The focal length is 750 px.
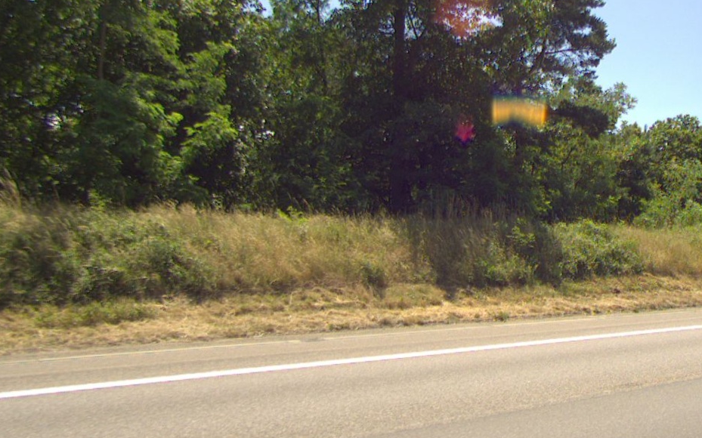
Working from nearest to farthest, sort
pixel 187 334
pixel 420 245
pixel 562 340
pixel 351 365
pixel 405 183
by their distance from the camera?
pixel 351 365 → pixel 562 340 → pixel 187 334 → pixel 420 245 → pixel 405 183

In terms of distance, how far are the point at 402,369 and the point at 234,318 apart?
5.91 metres

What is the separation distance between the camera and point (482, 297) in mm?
18598

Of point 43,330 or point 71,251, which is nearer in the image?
point 43,330

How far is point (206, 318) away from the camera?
14.6 meters

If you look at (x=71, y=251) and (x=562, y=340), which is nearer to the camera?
(x=562, y=340)

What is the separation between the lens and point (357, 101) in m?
29.1

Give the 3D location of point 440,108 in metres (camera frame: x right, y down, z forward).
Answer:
(2.90, -3.41, 24.04)

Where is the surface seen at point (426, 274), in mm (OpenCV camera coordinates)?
(1935, 1350, 18917)

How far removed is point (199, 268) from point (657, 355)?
926 centimetres

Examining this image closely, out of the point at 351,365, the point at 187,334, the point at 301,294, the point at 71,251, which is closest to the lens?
the point at 351,365

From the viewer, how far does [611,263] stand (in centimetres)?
2253

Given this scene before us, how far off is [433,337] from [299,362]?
328 centimetres

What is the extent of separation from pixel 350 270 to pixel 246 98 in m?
9.65

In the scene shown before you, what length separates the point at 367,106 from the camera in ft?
93.6

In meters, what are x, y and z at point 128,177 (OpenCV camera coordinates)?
(-6.91, -1.21, 25.09)

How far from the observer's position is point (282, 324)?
1463cm

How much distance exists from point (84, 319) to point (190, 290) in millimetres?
2333

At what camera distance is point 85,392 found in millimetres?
8417

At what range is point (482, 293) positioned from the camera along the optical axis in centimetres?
1880

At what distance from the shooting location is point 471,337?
13.2 meters

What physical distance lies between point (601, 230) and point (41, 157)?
18.3m

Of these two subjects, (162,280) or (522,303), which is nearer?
(162,280)
